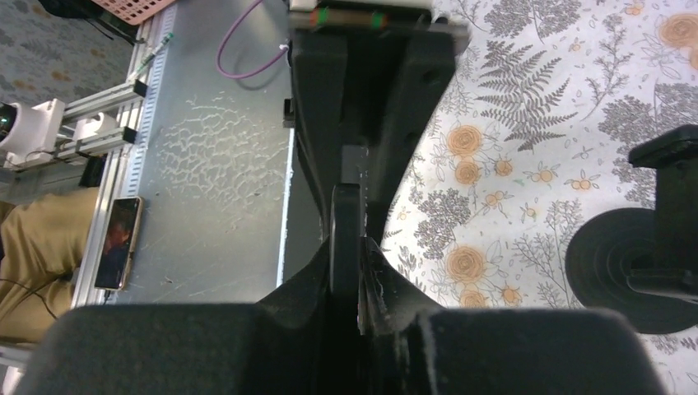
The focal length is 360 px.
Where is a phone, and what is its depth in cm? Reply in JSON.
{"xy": [127, 209], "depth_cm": 64.0}
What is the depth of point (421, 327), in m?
0.038
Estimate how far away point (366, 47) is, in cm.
15.1
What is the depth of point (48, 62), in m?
1.735
